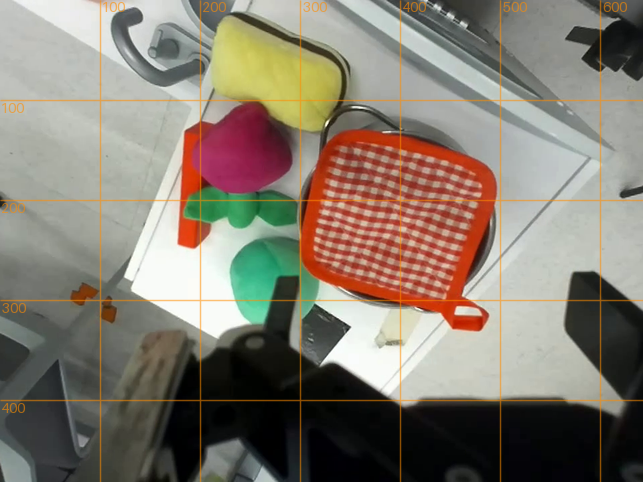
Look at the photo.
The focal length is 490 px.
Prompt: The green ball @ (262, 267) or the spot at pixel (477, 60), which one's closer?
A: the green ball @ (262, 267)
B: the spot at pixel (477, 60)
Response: B

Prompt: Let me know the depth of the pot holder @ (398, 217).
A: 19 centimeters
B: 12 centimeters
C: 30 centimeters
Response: C

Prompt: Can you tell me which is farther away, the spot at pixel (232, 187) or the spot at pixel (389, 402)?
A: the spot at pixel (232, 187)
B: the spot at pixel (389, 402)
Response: A

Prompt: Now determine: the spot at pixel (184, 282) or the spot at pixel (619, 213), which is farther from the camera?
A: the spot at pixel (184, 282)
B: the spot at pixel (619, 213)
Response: B

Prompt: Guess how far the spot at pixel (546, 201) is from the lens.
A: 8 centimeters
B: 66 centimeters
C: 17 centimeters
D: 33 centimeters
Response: D

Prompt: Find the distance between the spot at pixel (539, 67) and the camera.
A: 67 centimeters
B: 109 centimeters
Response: B

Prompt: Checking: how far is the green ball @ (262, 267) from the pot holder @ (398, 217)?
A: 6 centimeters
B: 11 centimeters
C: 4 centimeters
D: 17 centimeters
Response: B

